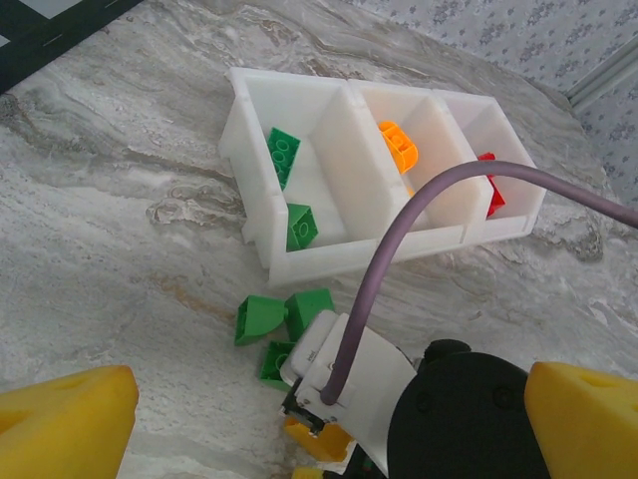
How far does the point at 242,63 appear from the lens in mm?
449

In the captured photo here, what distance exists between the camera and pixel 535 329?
464 mm

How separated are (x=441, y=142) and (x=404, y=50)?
10.78 inches

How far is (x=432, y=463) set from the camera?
4.62 inches

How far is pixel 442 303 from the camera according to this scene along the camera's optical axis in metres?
0.42

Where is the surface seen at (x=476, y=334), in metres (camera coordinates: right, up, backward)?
(0.163, -0.102, -0.418)

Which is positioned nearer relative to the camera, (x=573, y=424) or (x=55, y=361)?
(x=573, y=424)

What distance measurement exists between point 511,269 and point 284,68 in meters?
0.38

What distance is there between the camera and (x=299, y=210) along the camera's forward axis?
350 millimetres

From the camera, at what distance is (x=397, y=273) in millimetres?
408

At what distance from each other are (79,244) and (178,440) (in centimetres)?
15.7

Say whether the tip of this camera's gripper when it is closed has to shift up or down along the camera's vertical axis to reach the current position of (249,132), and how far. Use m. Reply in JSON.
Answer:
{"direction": "up", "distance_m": 0.119}

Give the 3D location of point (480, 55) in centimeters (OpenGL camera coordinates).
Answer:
(31.3, 36.7, -77.1)

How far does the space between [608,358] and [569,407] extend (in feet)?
1.79

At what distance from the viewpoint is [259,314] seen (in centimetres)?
29.0

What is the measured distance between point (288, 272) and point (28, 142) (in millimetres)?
228

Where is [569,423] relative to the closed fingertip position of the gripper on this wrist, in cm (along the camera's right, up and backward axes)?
(4.8, -0.2, 1.6)

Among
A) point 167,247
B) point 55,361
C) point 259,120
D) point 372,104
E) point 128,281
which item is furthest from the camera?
point 372,104

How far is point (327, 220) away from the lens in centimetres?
39.8

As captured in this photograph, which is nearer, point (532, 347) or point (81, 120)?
point (81, 120)

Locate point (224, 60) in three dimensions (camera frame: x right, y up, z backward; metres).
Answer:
(-0.111, 0.202, -0.438)

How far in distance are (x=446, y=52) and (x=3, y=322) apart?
2.371 feet

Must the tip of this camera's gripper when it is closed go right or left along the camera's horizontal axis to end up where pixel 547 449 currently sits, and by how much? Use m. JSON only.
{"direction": "right", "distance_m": 0.048}

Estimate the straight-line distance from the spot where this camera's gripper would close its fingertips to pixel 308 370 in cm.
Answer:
10.2

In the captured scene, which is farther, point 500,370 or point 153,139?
point 153,139

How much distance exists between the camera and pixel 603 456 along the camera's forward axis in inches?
2.68

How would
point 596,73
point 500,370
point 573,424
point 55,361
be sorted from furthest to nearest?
point 596,73 > point 55,361 > point 500,370 > point 573,424
